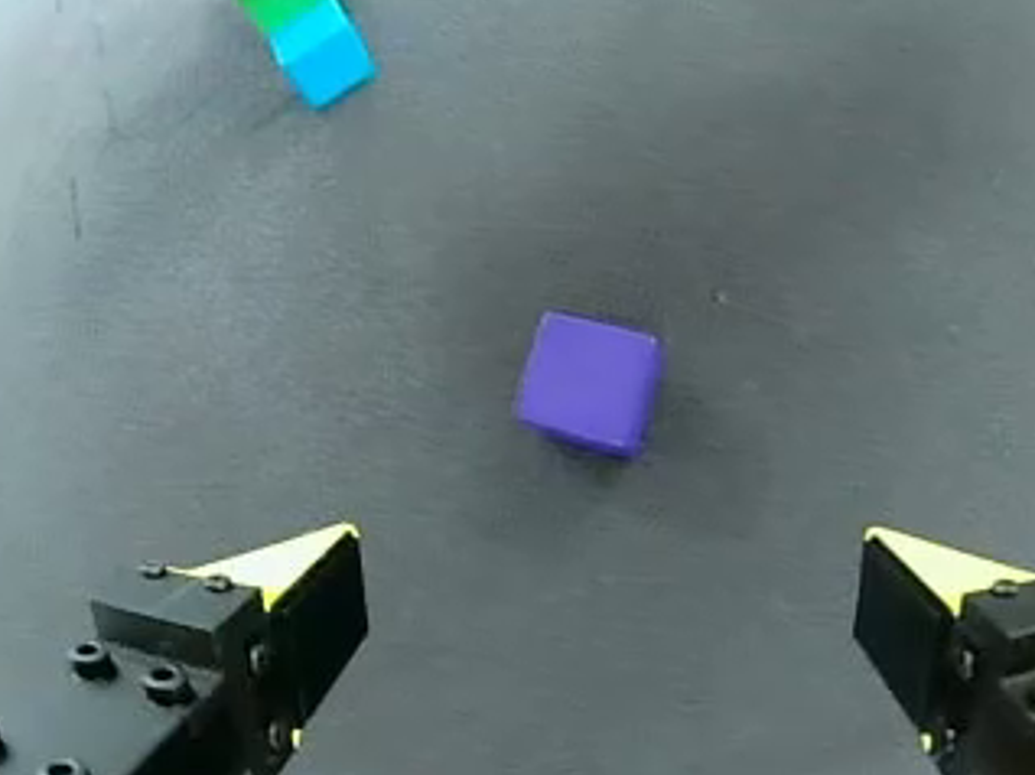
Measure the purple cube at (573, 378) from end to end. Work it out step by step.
Physical span ~ 3.3 cm
Opposite edges: (528, 367), (650, 399)
Apparent span = sqrt((650 - 528)**2 + (399 - 367)**2) = 126 px
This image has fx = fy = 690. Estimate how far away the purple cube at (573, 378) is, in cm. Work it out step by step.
Depth = focal length * physical span / apparent span = 690 * 3.3 / 126 = 18.1 cm
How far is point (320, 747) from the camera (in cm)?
16.9
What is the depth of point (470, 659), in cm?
17.7
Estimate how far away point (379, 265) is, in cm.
22.5
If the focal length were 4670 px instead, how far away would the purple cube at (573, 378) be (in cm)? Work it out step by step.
Depth = focal length * physical span / apparent span = 4670 * 3.3 / 126 = 122.3 cm
